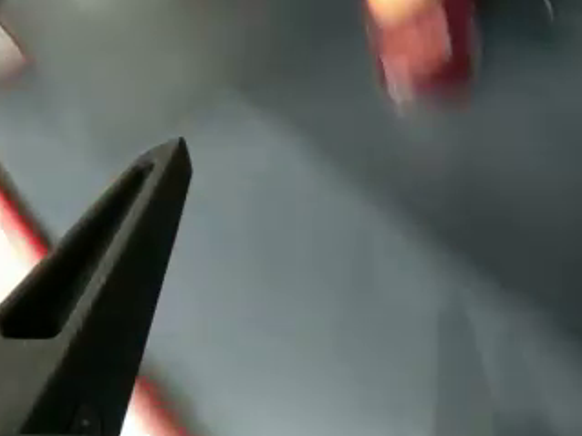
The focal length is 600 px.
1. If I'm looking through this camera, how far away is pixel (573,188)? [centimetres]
Approx. 31 cm.
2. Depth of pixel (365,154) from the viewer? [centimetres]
Approx. 35 cm.
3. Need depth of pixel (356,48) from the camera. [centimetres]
Approx. 39 cm.
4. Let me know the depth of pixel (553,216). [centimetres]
Approx. 30 cm.
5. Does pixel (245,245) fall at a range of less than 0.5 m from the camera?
Yes.
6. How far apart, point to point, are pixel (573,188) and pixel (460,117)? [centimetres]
Approx. 8 cm.
